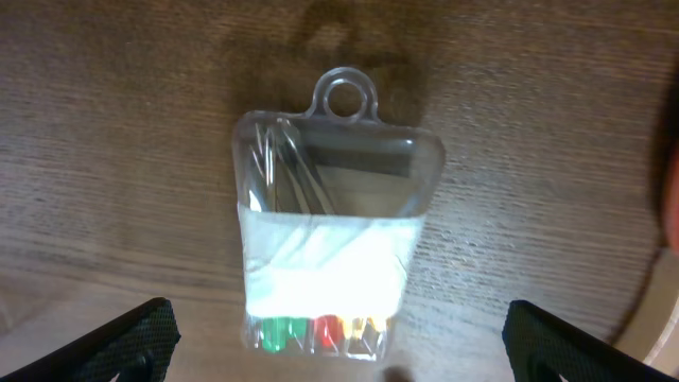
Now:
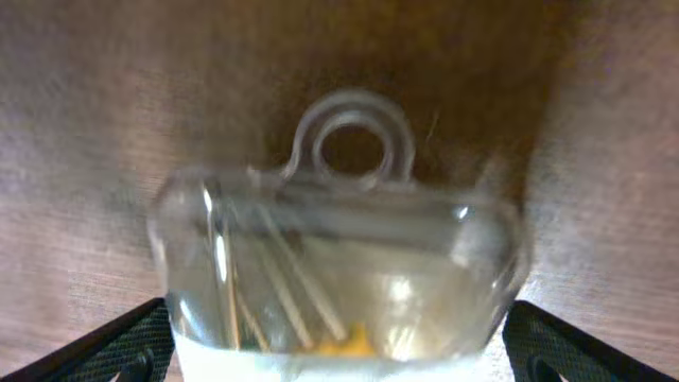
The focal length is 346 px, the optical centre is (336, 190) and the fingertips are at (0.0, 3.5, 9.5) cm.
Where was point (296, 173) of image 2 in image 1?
[313, 114]
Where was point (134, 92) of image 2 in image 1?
[208, 73]
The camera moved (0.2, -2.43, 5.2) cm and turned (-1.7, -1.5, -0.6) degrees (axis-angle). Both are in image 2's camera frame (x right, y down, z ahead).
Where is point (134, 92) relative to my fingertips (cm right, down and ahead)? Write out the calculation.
Same point in image 1: (208, 73)
Lens distortion: small
Corrected for the turn = (208, 73) rotated by (1.7, 1.5, 0.6) degrees = (218, 61)
Disparity in x = 218 - 134 = 84 px
Pixels from centre = 218 - 336 = -118 px
Depth = (focal length * move right - pixels from centre * move ahead) / disparity = (346 * 0.2 - (-118) * 5.2) / 84 = (69.2 - (-613.6)) / 84 = 682.8 / 84 = 8.1 cm
Right of the camera = (x - centre x) * depth / focal length = (134 - 336) * 8.1 / 346 = -4.7 cm
Down from the camera = (y - centre y) * depth / focal length = (92 - 190) * 8.1 / 346 = -2.3 cm
Offset = (right, down, depth) - fingertips = (-4.7, -2.3, 8.1) - (0.0, 3.5, 9.5) = (-4.7, -5.8, -1.4) cm
Between the fingers? no
